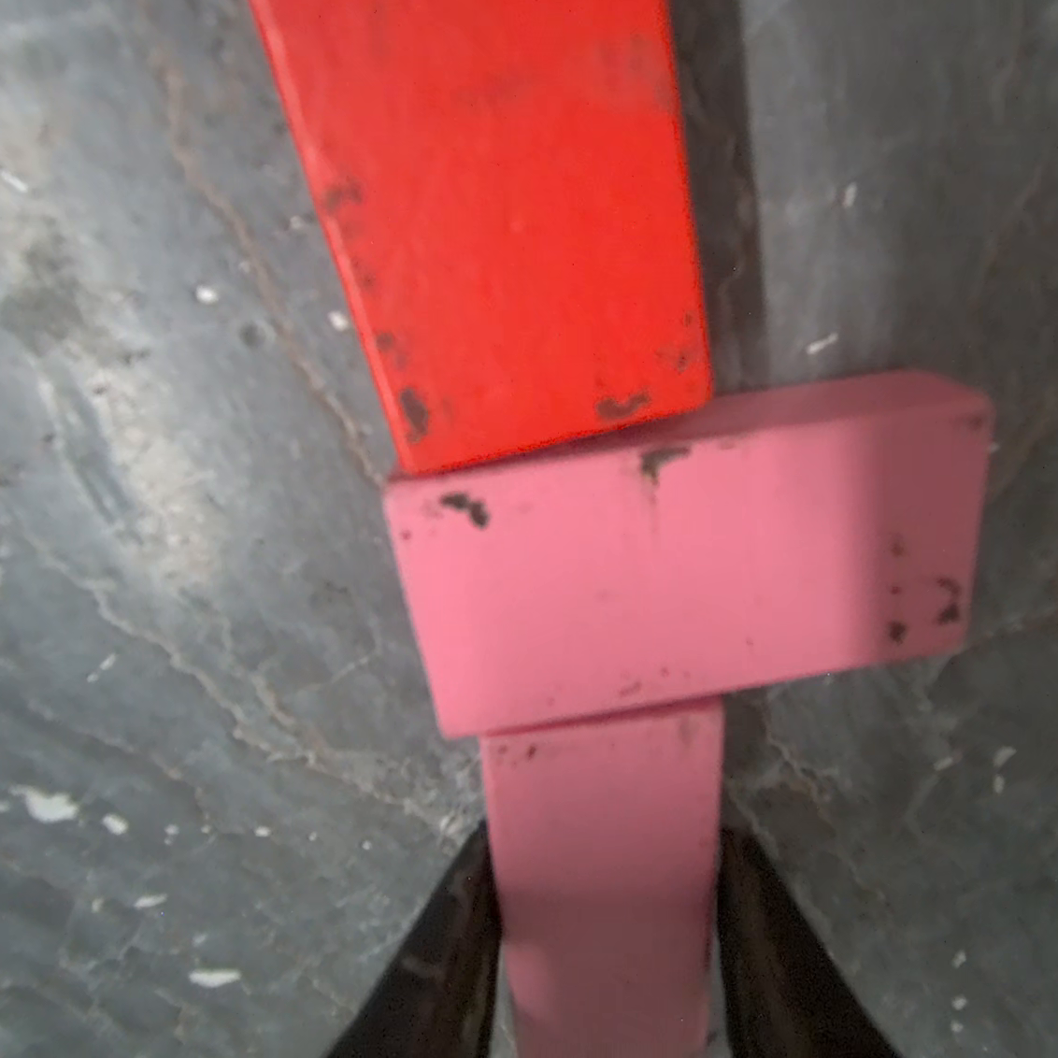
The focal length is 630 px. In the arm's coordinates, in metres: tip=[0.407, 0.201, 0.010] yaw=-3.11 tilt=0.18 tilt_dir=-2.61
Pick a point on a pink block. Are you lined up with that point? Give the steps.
Pink block: at (606, 906)
Where the gripper would land: (623, 857)
Gap right in the image: about -0.005 m
Gap up in the image: about 0.008 m, after correcting for the viewing angle (in raw pixels, the point is below the landing spot)
Image right, in the arm's axes = (cos(yaw), sin(yaw)) = (cos(-3.11), sin(-3.11)) = (-1.000, -0.032)
Image up, in the arm's axes = (-sin(yaw), cos(yaw)) = (0.032, -1.000)
Move = gap right * image right + gap up * image up = -0.005 * (-1.000, -0.032) + 0.008 * (0.032, -1.000) = (0.005, -0.008) m
New position = tip + move = (0.407, 0.201) + (0.005, -0.008) = (0.412, 0.193) m
Distance to move = sqrt(0.005^2 + (-0.008)^2) = 0.009 m
Lined up (within 0.02 m)? 0.009 < 0.02, so yes
